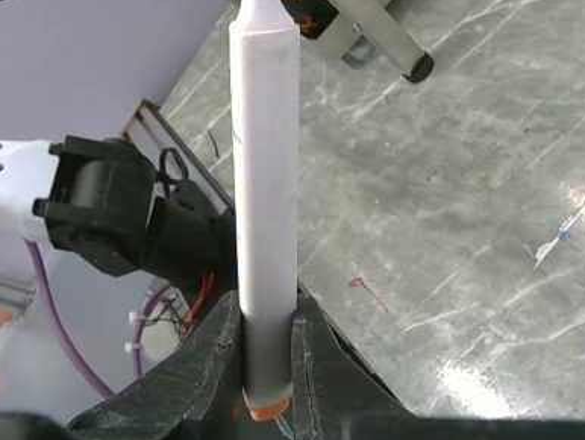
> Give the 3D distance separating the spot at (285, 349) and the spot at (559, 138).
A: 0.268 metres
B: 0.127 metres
A
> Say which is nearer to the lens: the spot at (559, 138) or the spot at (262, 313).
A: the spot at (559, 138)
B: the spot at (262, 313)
B
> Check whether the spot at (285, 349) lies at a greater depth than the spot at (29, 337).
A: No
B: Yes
A
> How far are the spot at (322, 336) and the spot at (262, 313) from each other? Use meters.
0.018 metres
